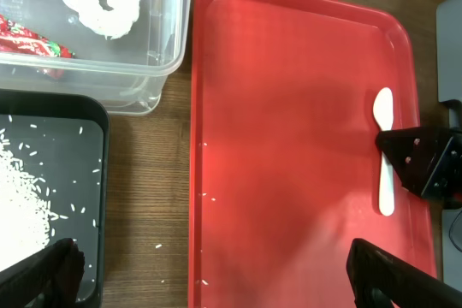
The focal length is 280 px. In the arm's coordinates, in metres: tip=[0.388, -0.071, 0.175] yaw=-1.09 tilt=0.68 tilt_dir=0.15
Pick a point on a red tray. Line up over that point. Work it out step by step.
Red tray: pixel (299, 58)
Going straight down, the gripper lands at: (165, 221)
Gap right in the picture ~ 0.154 m
Gap up in the picture ~ 0.193 m
Picture right, in the arm's axes = (cos(yaw), sin(yaw)) = (cos(-1.09), sin(-1.09)) = (0.462, -0.887)
Picture up, in the arm's axes = (-sin(yaw), cos(yaw)) = (0.887, 0.462)
Move = gap right * picture right + gap up * picture up = 0.154 * (0.462, -0.887) + 0.193 * (0.887, 0.462) = (0.242, -0.047) m
New position = tip + move = (0.388, -0.071) + (0.242, -0.047) = (0.630, -0.118) m
Length of the move = sqrt(0.242**2 + (-0.047)**2) = 0.247 m
Lined up before moving (within 0.02 m)? 0.247 >= 0.02, so no
